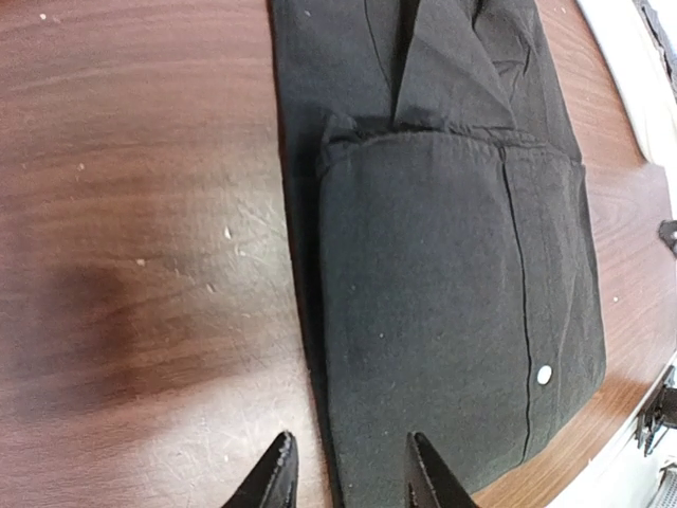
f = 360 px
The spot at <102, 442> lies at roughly 11.5 centimeters from the camera.
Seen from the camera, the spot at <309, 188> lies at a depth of 15.5 centimeters.
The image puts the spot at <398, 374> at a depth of 15.6 centimeters.
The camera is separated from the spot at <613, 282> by 30.6 centimeters.
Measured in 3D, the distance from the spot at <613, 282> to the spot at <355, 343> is 31.9 centimeters.
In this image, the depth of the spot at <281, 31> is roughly 15.0 centimeters.
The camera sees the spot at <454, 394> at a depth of 16.8 centimeters.
